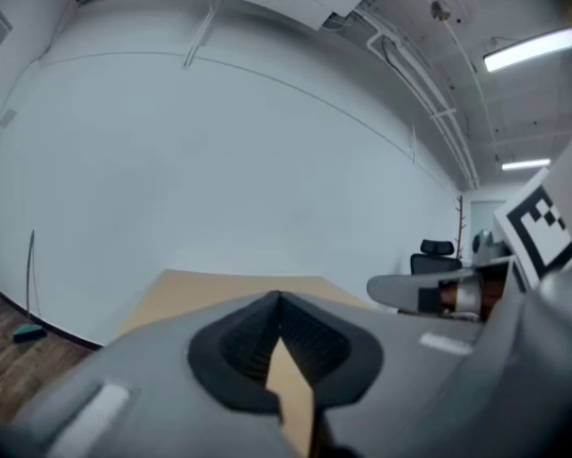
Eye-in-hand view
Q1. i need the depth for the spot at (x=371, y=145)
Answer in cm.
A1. It's roughly 128.9 cm from the lens.

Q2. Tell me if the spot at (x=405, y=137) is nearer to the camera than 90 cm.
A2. No

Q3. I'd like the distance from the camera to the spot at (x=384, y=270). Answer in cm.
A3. Depth: 147.1 cm.

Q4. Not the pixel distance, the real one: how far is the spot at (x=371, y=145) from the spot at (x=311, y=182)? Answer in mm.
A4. Somewhere around 823 mm.

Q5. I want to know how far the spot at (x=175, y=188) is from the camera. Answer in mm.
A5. I'd say 692 mm.

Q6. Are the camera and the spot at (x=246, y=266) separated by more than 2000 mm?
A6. No

